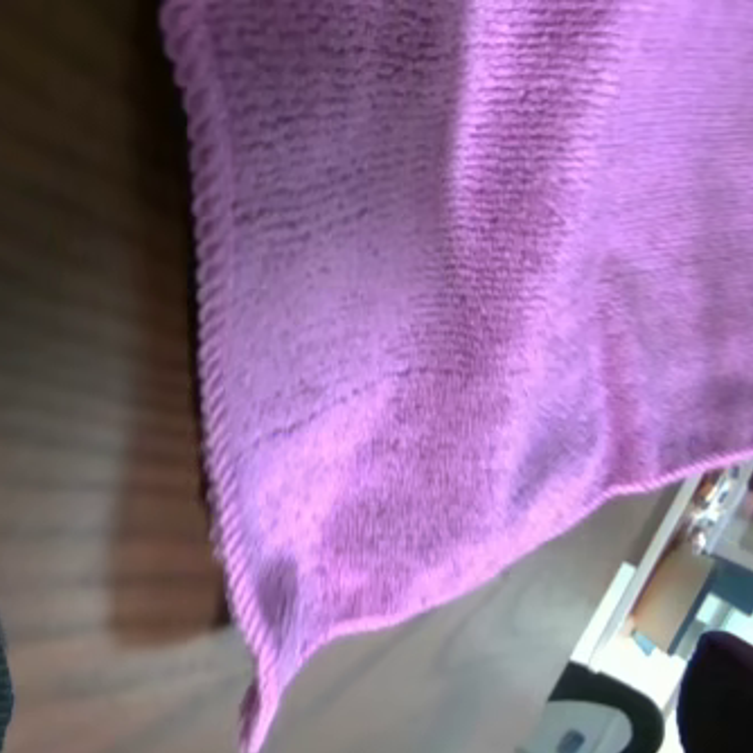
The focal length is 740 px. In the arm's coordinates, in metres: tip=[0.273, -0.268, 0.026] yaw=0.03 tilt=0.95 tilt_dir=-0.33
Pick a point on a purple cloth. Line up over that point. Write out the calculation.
Purple cloth: at (503, 316)
Spot straight below the gripper: (122, 513)
Gap right in the picture ≈ 0.090 m
Gap up in the picture ≈ -0.005 m (measured parallel to the ground, though from here the point appears above the landing spot)
Picture right, in the arm's axes = (cos(yaw), sin(yaw)) = (cos(0.03), sin(0.03)) = (1.000, 0.030)
Picture up, in the arm's axes = (-sin(yaw), cos(yaw)) = (-0.030, 1.000)
Move = gap right × picture right + gap up × picture up = 0.090 × (1.000, 0.030) + (-0.005) × (-0.030, 1.000) = (0.090, -0.002) m
Goal = tip + move = (0.273, -0.268) + (0.090, -0.002) = (0.363, -0.270) m
Length of the move = √(0.090² + (-0.002)²) = 0.090 m
Already lined up (within 0.02 m)? 0.090 ≥ 0.02, so no
